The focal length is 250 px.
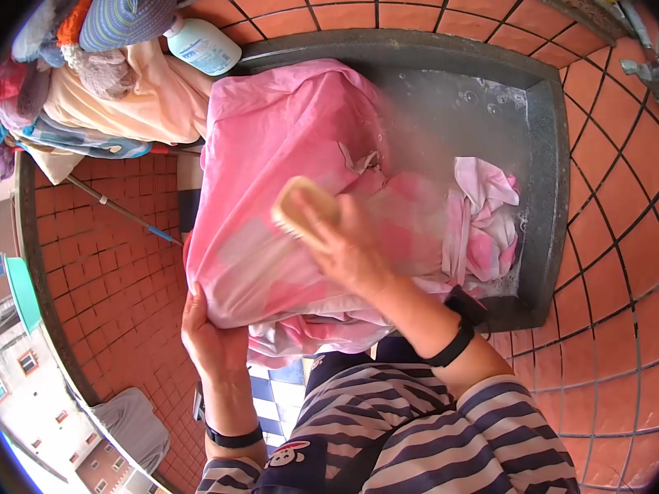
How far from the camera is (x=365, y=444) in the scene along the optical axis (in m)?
0.24

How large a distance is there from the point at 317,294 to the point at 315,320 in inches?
3.13

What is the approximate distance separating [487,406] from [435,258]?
0.30 metres

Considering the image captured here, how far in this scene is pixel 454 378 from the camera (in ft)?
0.86

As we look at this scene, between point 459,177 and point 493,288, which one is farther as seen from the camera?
point 493,288

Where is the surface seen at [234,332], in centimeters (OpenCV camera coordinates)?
(-11.4, 10.1, 27.4)

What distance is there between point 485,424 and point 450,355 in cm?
10.5

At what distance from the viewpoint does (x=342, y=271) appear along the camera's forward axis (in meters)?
0.30

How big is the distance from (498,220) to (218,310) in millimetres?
546

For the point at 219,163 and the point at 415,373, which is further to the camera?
the point at 415,373

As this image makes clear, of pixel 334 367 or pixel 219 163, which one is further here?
pixel 334 367

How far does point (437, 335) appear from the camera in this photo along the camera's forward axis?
0.920 ft

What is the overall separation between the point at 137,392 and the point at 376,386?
3.880 ft

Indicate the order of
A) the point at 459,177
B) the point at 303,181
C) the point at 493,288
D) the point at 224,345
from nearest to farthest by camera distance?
the point at 224,345 < the point at 303,181 < the point at 459,177 < the point at 493,288

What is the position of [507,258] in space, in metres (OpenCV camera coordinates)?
(0.380, 0.026, 0.442)

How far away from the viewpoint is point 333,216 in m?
0.31

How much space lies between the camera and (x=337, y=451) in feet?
0.72

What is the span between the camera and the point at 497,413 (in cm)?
17.7

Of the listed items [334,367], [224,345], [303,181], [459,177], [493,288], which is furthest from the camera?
[334,367]

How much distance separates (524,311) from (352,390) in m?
0.41

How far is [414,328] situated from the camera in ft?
0.95

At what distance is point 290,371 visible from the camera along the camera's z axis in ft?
4.52

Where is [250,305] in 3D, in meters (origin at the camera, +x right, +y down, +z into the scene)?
(-0.088, 0.065, 0.267)
